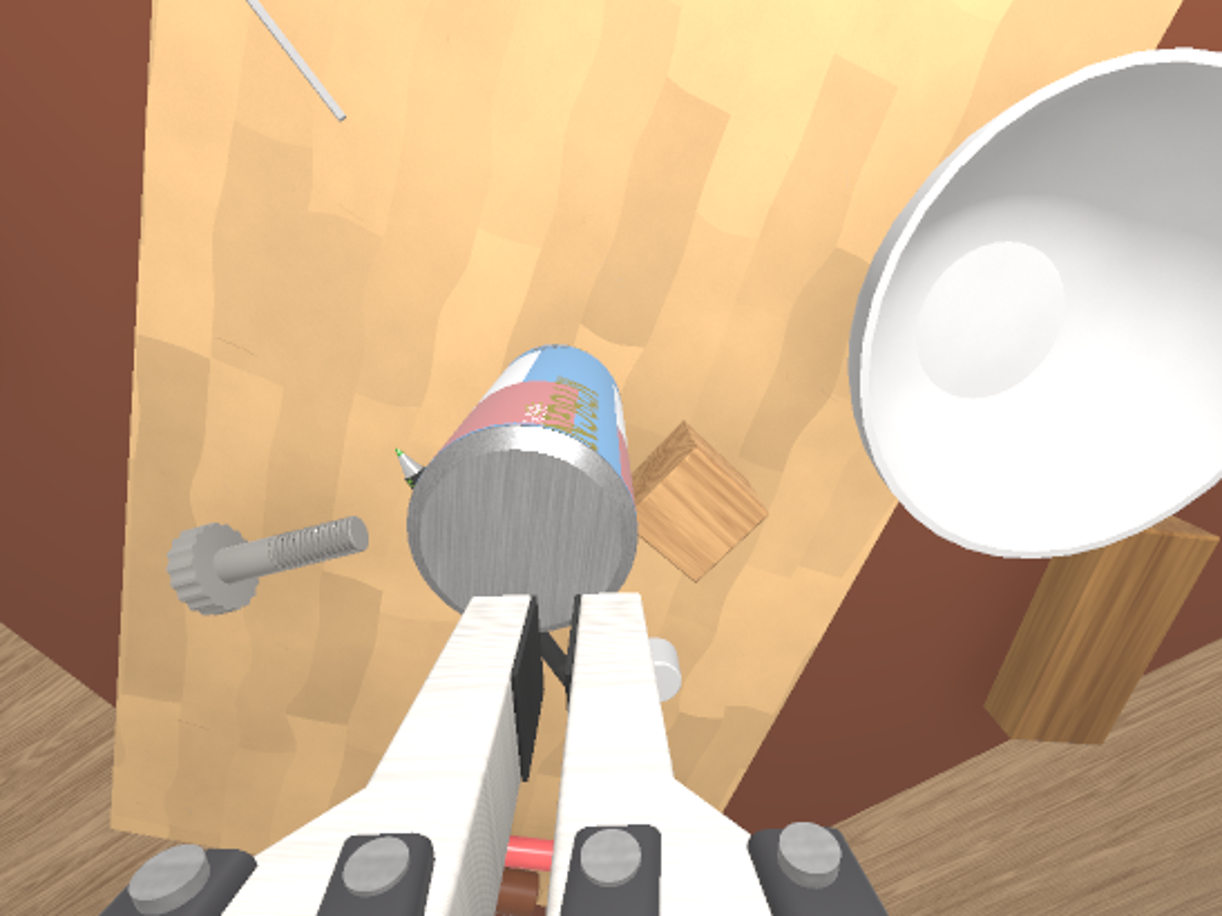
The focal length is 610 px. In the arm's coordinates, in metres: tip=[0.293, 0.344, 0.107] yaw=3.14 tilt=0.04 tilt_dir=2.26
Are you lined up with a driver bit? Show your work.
Driver bit: pixel (291, 50)
Where the gripper would land: (572, 518)
Offset right in the image ≈ -0.093 m
Offset up in the image ≈ 0.117 m
Image right, in the arm's axes = (cos(yaw), sin(yaw)) = (cos(3.14), sin(3.14)) = (-1.000, 0.002)
Image up, in the arm's axes = (-sin(yaw), cos(yaw)) = (-0.002, -1.000)
Move = offset right × image right + offset up × image up = -0.093 × (-1.000, 0.002) + 0.117 × (-0.002, -1.000) = (0.093, -0.117) m
Goal = tip + move = (0.293, 0.344) + (0.093, -0.117) = (0.386, 0.227) m
Length of the move = √(0.093² + (-0.117)²) = 0.149 m
Lined up (within 0.02 m)? 0.149 ≥ 0.02, so no
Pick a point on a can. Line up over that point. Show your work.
Can: pixel (530, 490)
Where the gripper would land: (572, 518)
Offset right in the image ≈ -0.009 m
Offset up in the image ≈ 0.007 m
Image right, in the arm's axes = (cos(yaw), sin(yaw)) = (cos(3.14), sin(3.14)) = (-1.000, 0.002)
Image up, in the arm's axes = (-sin(yaw), cos(yaw)) = (-0.002, -1.000)
Move = offset right × image right + offset up × image up = -0.009 × (-1.000, 0.002) + 0.007 × (-0.002, -1.000) = (0.009, -0.007) m
Goal = tip + move = (0.293, 0.344) + (0.009, -0.007) = (0.302, 0.337) m
Length of the move = √(0.009² + (-0.007)²) = 0.011 m
Lined up before moving (within 0.02 m)? 0.011 < 0.02, so yes
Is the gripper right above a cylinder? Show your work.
Cylinder: pixel (666, 669)
Where the gripper would land: (572, 518)
Offset right in the image ≈ 0.033 m
Offset up in the image ≈ -0.129 m
Image right, in the arm's axes = (cos(yaw), sin(yaw)) = (cos(3.14), sin(3.14)) = (-1.000, 0.002)
Image up, in the arm's axes = (-sin(yaw), cos(yaw)) = (-0.002, -1.000)
Move = offset right × image right + offset up × image up = 0.033 × (-1.000, 0.002) + (-0.129) × (-0.002, -1.000) = (-0.033, 0.129) m
Goal = tip + move = (0.293, 0.344) + (-0.033, 0.129) = (0.260, 0.473) m
Length of the move = √((-0.033)² + 0.129²) = 0.133 m
Lined up (within 0.02 m)? 0.133 ≥ 0.02, so no
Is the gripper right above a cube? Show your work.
Cube: pixel (693, 503)
Where the gripper would land: (572, 518)
Offset right in the image ≈ 0.041 m
Offset up in the image ≈ -0.035 m (measured parallel to the ground, though from here the point appears above the landing spot)
Image right, in the arm's axes = (cos(yaw), sin(yaw)) = (cos(3.14), sin(3.14)) = (-1.000, 0.002)
Image up, in the arm's axes = (-sin(yaw), cos(yaw)) = (-0.002, -1.000)
Move = offset right × image right + offset up × image up = 0.041 × (-1.000, 0.002) + (-0.035) × (-0.002, -1.000) = (-0.041, 0.035) m
Goal = tip + move = (0.293, 0.344) + (-0.041, 0.035) = (0.252, 0.379) m
Length of the move = √((-0.041)² + 0.035²) = 0.054 m
Lined up (within 0.02 m)? 0.054 ≥ 0.02, so no
